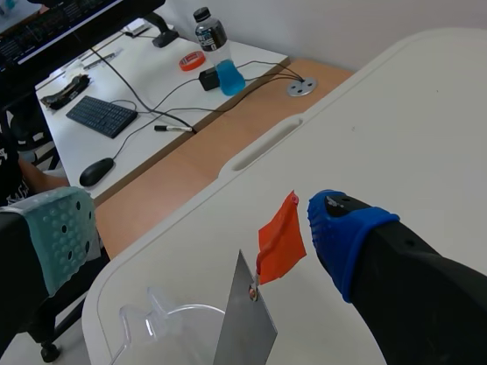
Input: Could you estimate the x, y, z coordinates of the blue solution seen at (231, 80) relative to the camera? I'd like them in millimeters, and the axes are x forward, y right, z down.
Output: (895, -6, -298)
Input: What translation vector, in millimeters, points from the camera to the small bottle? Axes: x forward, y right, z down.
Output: (792, -56, -377)
